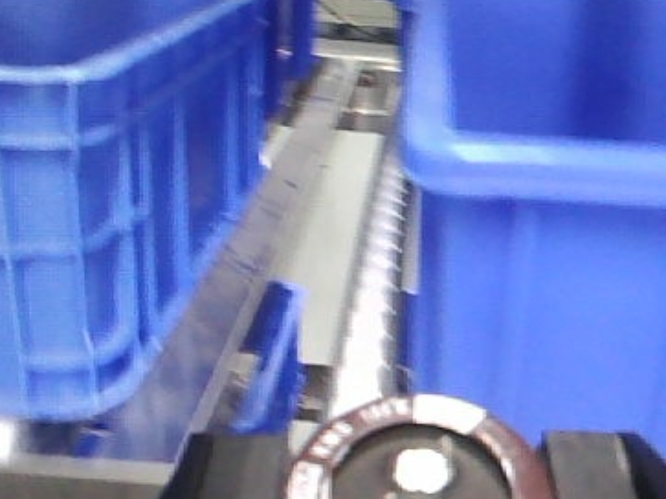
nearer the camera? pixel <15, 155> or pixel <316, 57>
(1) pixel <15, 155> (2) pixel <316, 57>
1
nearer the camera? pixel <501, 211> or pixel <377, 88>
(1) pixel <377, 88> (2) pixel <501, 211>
2
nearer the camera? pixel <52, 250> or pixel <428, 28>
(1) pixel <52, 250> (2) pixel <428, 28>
1
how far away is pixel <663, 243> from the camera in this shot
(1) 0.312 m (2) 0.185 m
1
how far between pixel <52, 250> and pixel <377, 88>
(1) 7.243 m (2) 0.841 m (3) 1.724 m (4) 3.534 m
2
